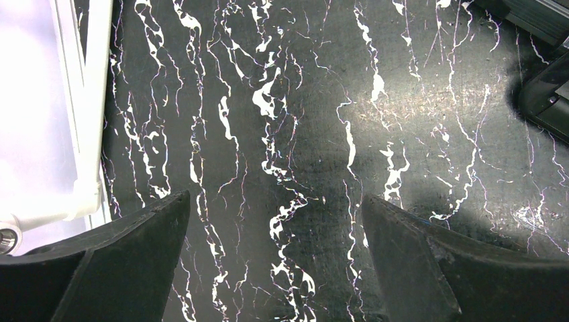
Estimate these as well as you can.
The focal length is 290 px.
The surface at (82, 147) has a depth from the camera of 392 mm.
The surface at (337, 56) appears at a camera distance of 310 mm.
The distance from the camera to the surface at (567, 145) is 260 mm.
The surface at (423, 284) appears at a camera distance of 86 mm.
As for the surface at (105, 23) and the surface at (71, 270), the farther away is the surface at (105, 23).
The estimated depth of the surface at (200, 233) from the camera is 375 mm.
